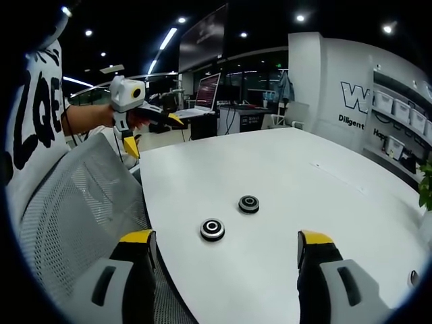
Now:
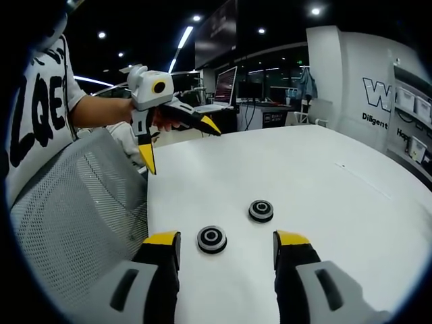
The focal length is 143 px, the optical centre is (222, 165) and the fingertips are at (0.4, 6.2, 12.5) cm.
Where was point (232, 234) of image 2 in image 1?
[227, 225]
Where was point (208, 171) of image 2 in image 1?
[194, 172]
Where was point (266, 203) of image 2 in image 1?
[253, 198]
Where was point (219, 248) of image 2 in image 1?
[218, 236]
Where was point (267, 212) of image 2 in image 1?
[254, 205]
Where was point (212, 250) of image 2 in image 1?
[213, 238]
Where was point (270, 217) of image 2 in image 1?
[256, 209]
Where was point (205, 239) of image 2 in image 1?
[207, 229]
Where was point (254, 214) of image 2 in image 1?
[243, 207]
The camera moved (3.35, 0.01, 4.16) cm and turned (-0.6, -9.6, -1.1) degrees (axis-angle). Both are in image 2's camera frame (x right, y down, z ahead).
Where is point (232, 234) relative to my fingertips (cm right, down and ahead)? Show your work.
In image 1: (227, 225)
Lens distortion: small
Without the rotation = (227, 225) rotated by (0.6, 9.6, 1.1) degrees = (250, 225)
Parallax in x = 250 − 232 = 18 px
Pixels from centre = 250 − 222 = 28 px
Depth = (focal length × move right − pixels from centre × move ahead) / parallax = (143 × 3.35 − 28 × 4.16) / 18 = (479.05 − 116.48) / 18 = 362.57 / 18 = 20.1 cm
Right of the camera ≈ 1.5 cm
Down from the camera ≈ 10.5 cm
From the fingertips = (right, down, depth) − fingertips = (1.5, 10.5, 20.1) − (0.4, 6.2, 12.5) = (1.1, 4.3, 7.6) cm
Between the fingers? no
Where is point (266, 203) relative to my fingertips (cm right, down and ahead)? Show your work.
In image 1: (253, 198)
Lens distortion: too large to triangulate
Estimated depth ≈ 23.8 cm
Right of the camera ≈ 7.8 cm
Down from the camera ≈ 6.6 cm
From the fingertips = (right, down, depth) − fingertips = (7.8, 6.6, 23.8) − (0.4, 6.2, 12.5) = (7.4, 0.4, 11.3) cm
Between the fingers? no
